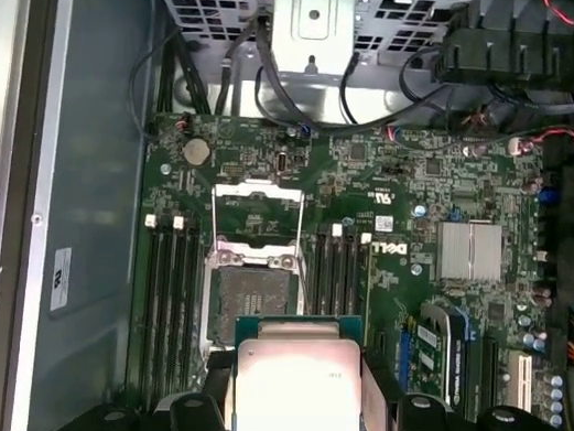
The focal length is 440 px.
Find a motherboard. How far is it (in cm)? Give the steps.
Position in the image: (403, 229)
Opposite edges: (135, 262), (535, 272)
Size in the image = √((535 − 135)² + (272 − 262)²) = 400 px
Physical size ≈ 30.1 cm
Depth = focal length × physical size / size in the image = 440 × 30.1 / 400 = 33.1 cm
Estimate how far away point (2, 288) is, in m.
0.180
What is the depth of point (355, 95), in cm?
35.3
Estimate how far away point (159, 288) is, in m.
0.325
